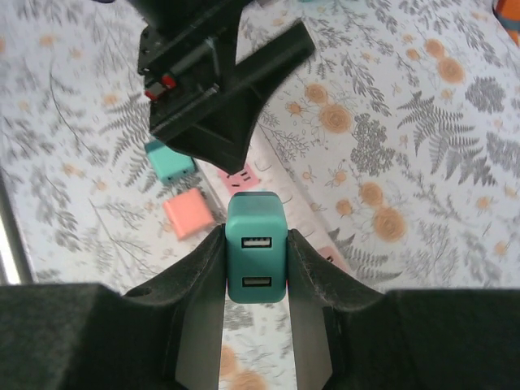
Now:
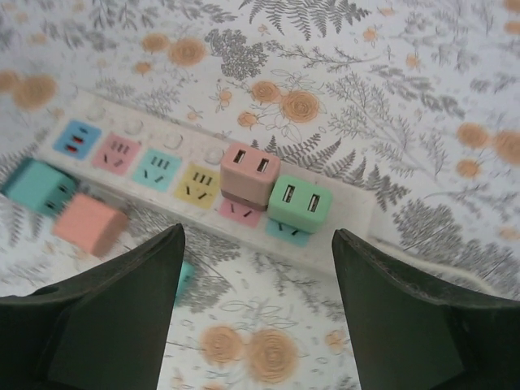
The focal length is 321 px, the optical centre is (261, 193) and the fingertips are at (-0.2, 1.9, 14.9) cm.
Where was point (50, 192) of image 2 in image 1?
[176, 172]
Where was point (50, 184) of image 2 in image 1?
[180, 167]
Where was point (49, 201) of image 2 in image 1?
[171, 176]
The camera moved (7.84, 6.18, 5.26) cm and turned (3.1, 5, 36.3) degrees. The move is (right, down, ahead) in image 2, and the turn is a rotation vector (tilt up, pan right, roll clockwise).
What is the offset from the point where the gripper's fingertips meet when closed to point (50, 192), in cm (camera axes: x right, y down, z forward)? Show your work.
Match in image 1: (176, 172)
Lens distortion: small
Corrected for the turn = (176, 172) rotated by (-3.1, -5, -36.3) degrees = (156, 253)
Parallax in x = 156 - 50 = 106 px
Pixels from centre = 156 - 261 = -105 px
Depth = (focal length * move right - pixels from centre * move ahead) / parallax = (321 * 7.84 - (-105) * 5.26) / 106 = (2516.64 - (-552.3)) / 106 = 3068.94 / 106 = 29.0 cm
Right of the camera ≈ -19.3 cm
Down from the camera ≈ -0.1 cm
Offset = (right, down, depth) - fingertips = (-19.3, -0.1, 29.0) - (-0.2, 1.9, 14.9) = (-19.1, -2.0, 14.1) cm
Between the fingers? no
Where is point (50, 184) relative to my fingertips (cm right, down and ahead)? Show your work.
Match in image 1: (180, 167)
Lens distortion: small
Corrected for the turn = (180, 167) rotated by (-3.1, -5, -36.3) degrees = (157, 246)
Parallax in x = 157 - 50 = 107 px
Pixels from centre = 157 - 261 = -104 px
Depth = (focal length * move right - pixels from centre * move ahead) / parallax = (321 * 7.84 - (-104) * 5.26) / 107 = (2516.64 - (-547.04)) / 107 = 3063.68 / 107 = 28.6 cm
Right of the camera ≈ -19.0 cm
Down from the camera ≈ -0.9 cm
Offset = (right, down, depth) - fingertips = (-19.0, -0.9, 28.6) - (-0.2, 1.9, 14.9) = (-18.8, -2.8, 13.7) cm
Between the fingers? no
